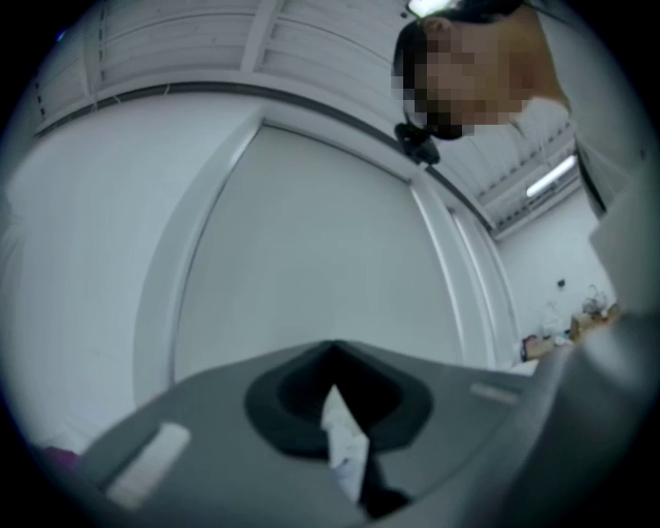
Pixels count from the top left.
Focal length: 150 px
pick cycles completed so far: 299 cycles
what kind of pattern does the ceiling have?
ridged lines with beams
If I'm looking through this camera, how far away is the pale wall panel located at (x=308, y=258) (metres)?
0.582
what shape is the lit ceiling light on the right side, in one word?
long
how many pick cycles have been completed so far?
299 cycles
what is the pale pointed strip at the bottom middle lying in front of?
a black shape on the grey surface
what's the real distance the pale wall panel located at (x=308, y=258) to the point at (x=455, y=288)
In metres, please.
1.114
